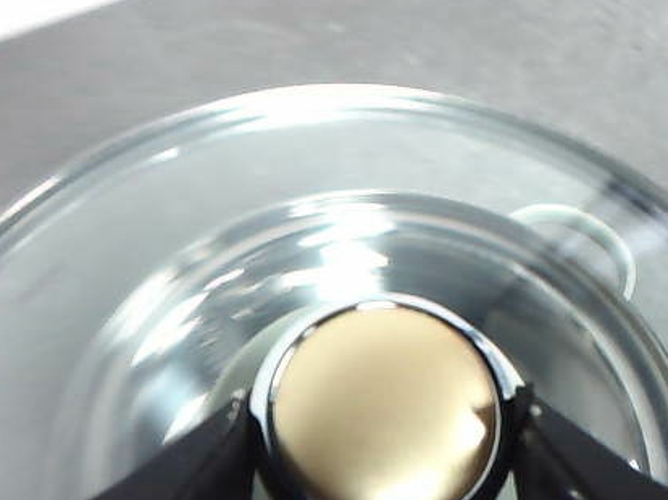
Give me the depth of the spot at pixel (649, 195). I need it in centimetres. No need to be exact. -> 23 cm
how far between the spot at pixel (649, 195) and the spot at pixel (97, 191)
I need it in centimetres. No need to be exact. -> 17 cm
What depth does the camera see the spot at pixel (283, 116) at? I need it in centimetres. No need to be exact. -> 25 cm
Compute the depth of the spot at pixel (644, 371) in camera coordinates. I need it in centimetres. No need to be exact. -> 20 cm
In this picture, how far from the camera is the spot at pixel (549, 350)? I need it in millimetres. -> 209 mm
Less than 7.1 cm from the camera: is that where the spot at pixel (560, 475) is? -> no
